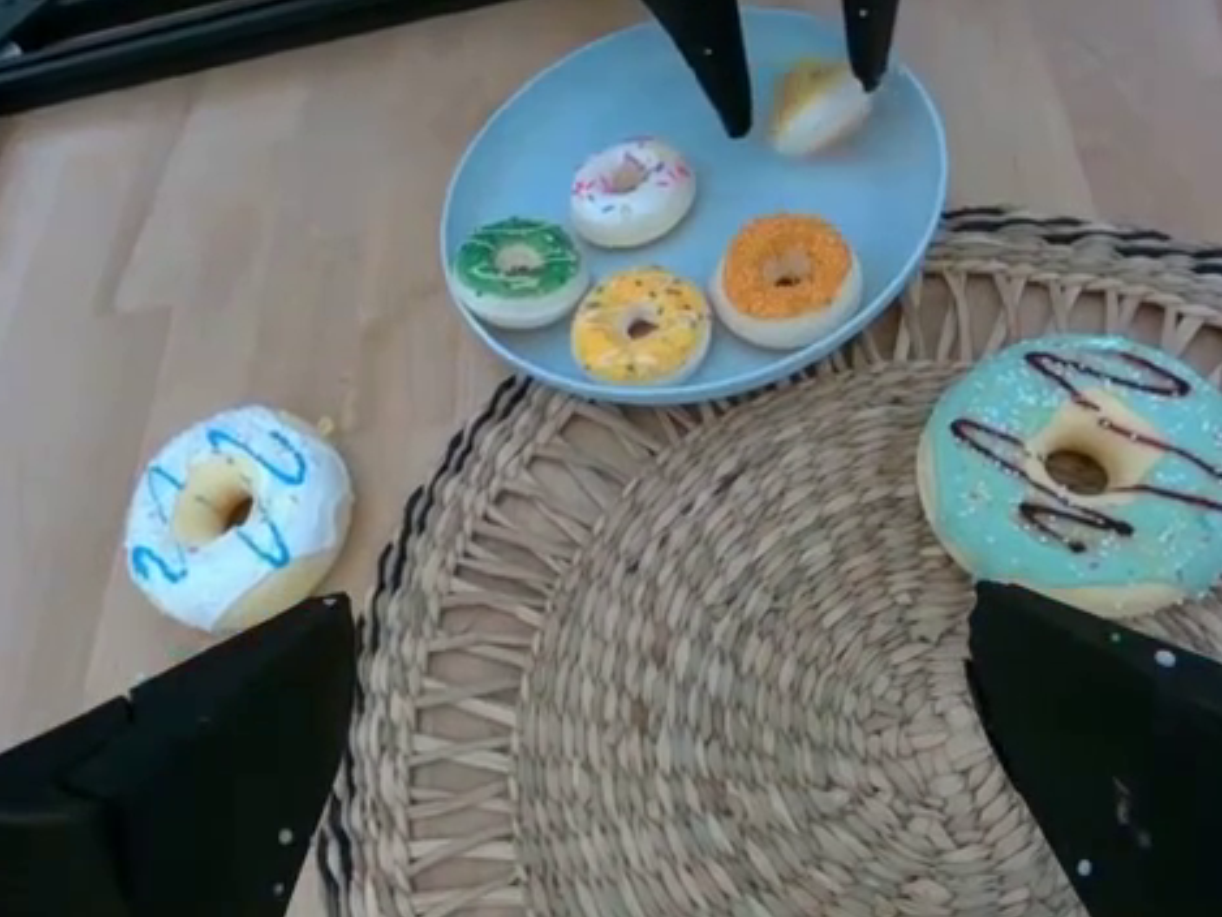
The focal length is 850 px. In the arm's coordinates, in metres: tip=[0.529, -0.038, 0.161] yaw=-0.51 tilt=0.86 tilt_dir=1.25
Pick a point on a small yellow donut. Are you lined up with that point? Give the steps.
Small yellow donut: at (806, 102)
Going straight down, the gripper lands at: (730, 773)
Gap right in the picture ≈ 0.048 m
Gap up in the picture ≈ 0.223 m
Picture right, in the arm's axes = (cos(yaw), sin(yaw)) = (cos(-0.51), sin(-0.51)) = (0.873, -0.488)
Picture up, in the arm's axes = (-sin(yaw), cos(yaw)) = (0.488, 0.873)
Move = gap right * picture right + gap up * picture up = 0.048 * (0.873, -0.488) + 0.223 * (0.488, 0.873) = (0.151, 0.171) m
Target = tip + move = (0.529, -0.038) + (0.151, 0.171) = (0.680, 0.133) m
Length of the move = sqrt(0.151^2 + 0.171^2) = 0.228 m
Lined up (within 0.02 m)? 0.228 >= 0.02, so no
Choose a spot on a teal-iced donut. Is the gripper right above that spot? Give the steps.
Teal-iced donut: at (1079, 467)
Going straight down, the gripper lands at: (730, 773)
Gap right in the picture ≈ 0.108 m
Gap up in the picture ≈ 0.079 m
Picture right, in the arm's axes = (cos(yaw), sin(yaw)) = (cos(-0.51), sin(-0.51)) = (0.873, -0.488)
Picture up, in the arm's axes = (-sin(yaw), cos(yaw)) = (0.488, 0.873)
Move = gap right * picture right + gap up * picture up = 0.108 * (0.873, -0.488) + 0.079 * (0.488, 0.873) = (0.133, 0.016) m
Target = tip + move = (0.529, -0.038) + (0.133, 0.016) = (0.662, -0.022) m
Length of the move = sqrt(0.133^2 + 0.016^2) = 0.134 m
Lined up (within 0.02 m)? 0.134 >= 0.02, so no
